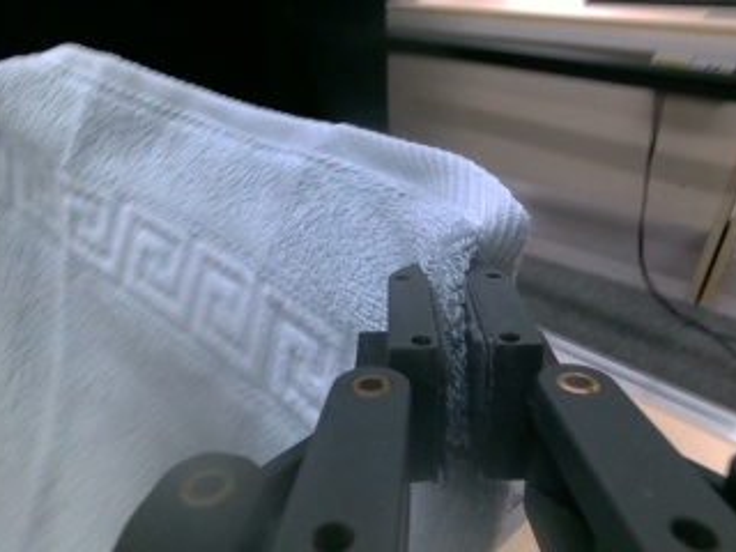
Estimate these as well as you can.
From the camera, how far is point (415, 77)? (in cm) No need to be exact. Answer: ~158 cm
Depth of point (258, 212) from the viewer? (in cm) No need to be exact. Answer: ~18 cm
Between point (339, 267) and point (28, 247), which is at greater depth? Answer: point (28, 247)
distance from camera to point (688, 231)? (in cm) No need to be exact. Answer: ~130 cm
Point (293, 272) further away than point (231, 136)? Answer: no
